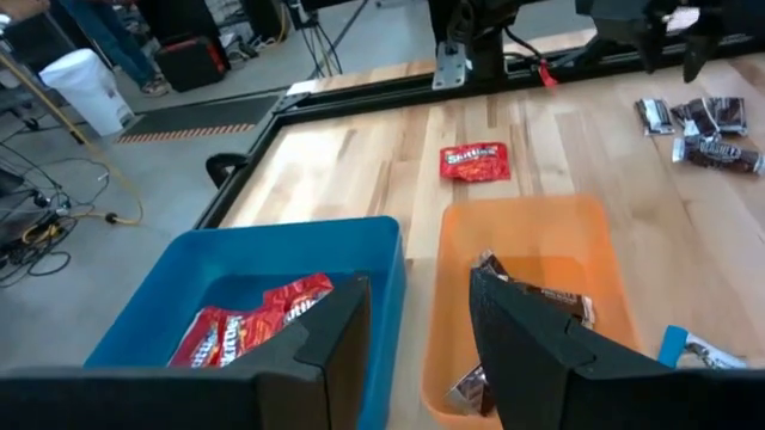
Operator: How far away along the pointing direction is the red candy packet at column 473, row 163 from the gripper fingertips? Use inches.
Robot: 14.7 inches from the fingertips.
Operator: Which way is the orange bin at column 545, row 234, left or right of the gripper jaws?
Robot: From what I can see, right.
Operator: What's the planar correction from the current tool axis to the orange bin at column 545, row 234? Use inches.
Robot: The alignment correction needed for the orange bin at column 545, row 234 in the end effector's frame is 5.3 inches right and 3.1 inches down.
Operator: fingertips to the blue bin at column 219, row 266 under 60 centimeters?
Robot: Yep
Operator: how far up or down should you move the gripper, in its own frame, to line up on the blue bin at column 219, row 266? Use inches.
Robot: The up/down move of the end effector in its own frame that lines it up with the blue bin at column 219, row 266 is 5.8 inches down.
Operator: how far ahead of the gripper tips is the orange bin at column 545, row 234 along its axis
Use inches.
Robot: It's 9.0 inches.
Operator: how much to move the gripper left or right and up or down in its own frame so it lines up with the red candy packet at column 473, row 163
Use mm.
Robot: It's 96 millimeters right and 43 millimeters down in the gripper's frame.
